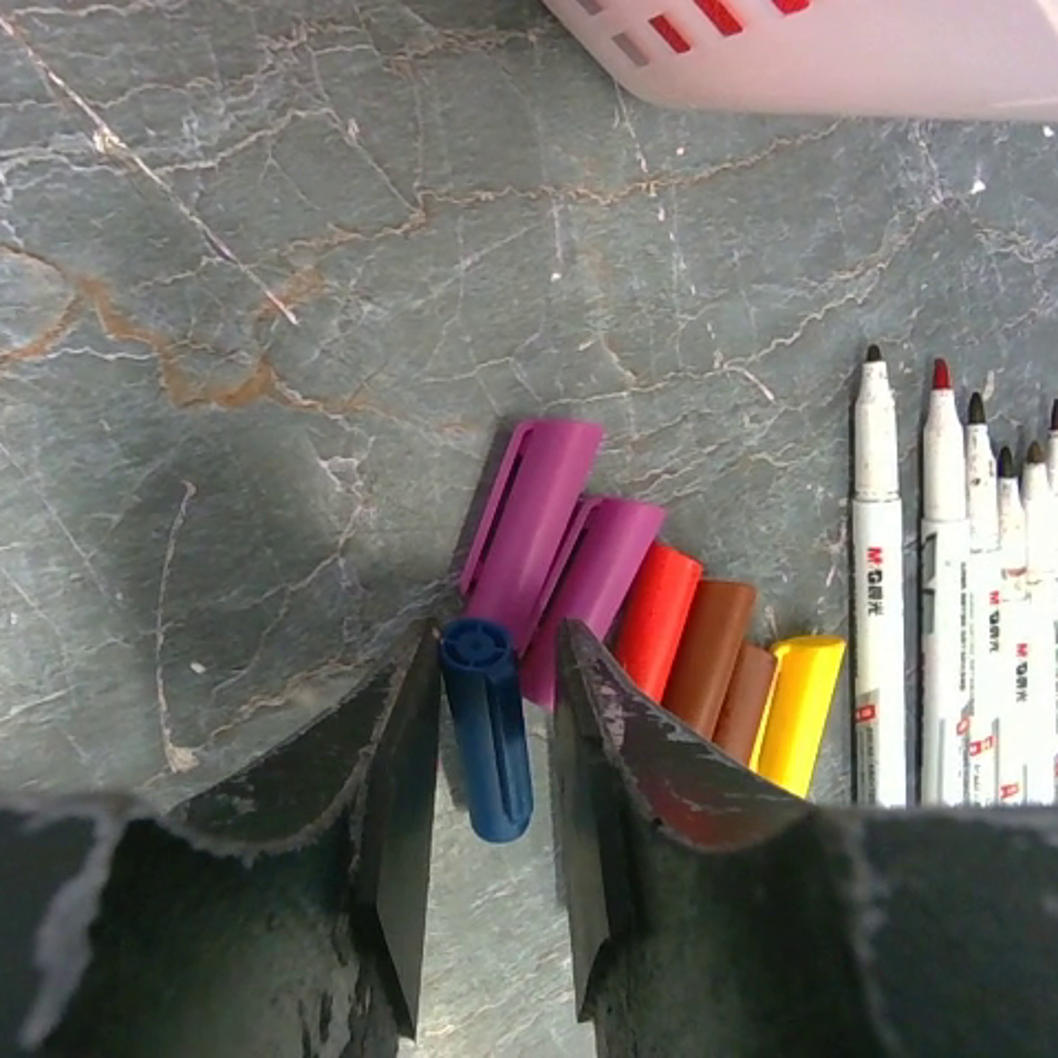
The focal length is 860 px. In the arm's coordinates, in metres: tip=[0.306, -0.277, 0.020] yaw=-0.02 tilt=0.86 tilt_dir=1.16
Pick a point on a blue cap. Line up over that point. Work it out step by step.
Blue cap: at (479, 651)
Spot straight below the gripper: (495, 638)
Error right in the image ≈ -0.005 m
Error up in the image ≈ 0.000 m
Image right, in the arm's axes = (cos(yaw), sin(yaw)) = (cos(-0.02), sin(-0.02)) = (1.000, -0.020)
Image up, in the arm's axes = (-sin(yaw), cos(yaw)) = (0.020, 1.000)
Move = error right × image right + error up × image up = -0.005 × (1.000, -0.020) + 0.000 × (0.020, 1.000) = (-0.005, 0.000) m
Target = tip + move = (0.306, -0.277) + (-0.005, 0.000) = (0.301, -0.277) m
Distance to move = √((-0.005)² + 0.000²) = 0.005 m
Lined up already (within 0.02 m)? 0.005 < 0.02, so yes
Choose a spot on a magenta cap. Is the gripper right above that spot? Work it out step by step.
Magenta cap: at (611, 534)
Spot straight below the gripper: (495, 638)
Error right in the image ≈ 0.021 m
Error up in the image ≈ 0.017 m
Image right, in the arm's axes = (cos(yaw), sin(yaw)) = (cos(-0.02), sin(-0.02)) = (1.000, -0.020)
Image up, in the arm's axes = (-sin(yaw), cos(yaw)) = (0.020, 1.000)
Move = error right × image right + error up × image up = 0.021 × (1.000, -0.020) + 0.017 × (0.020, 1.000) = (0.021, 0.017) m
Target = tip + move = (0.306, -0.277) + (0.021, 0.017) = (0.327, -0.260) m
Distance to move = √(0.021² + 0.017²) = 0.027 m
Lined up (within 0.02 m)? 0.027 ≥ 0.02, so no
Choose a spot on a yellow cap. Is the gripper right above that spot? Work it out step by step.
Yellow cap: at (812, 660)
Spot straight below the gripper: (495, 638)
Error right in the image ≈ 0.070 m
Error up in the image ≈ -0.011 m
Image right, in the arm's axes = (cos(yaw), sin(yaw)) = (cos(-0.02), sin(-0.02)) = (1.000, -0.020)
Image up, in the arm's axes = (-sin(yaw), cos(yaw)) = (0.020, 1.000)
Move = error right × image right + error up × image up = 0.070 × (1.000, -0.020) + (-0.011) × (0.020, 1.000) = (0.070, -0.012) m
Target = tip + move = (0.306, -0.277) + (0.070, -0.012) = (0.376, -0.289) m
Distance to move = √(0.070² + (-0.012)²) = 0.071 m
Lined up (within 0.02 m)? 0.071 ≥ 0.02, so no
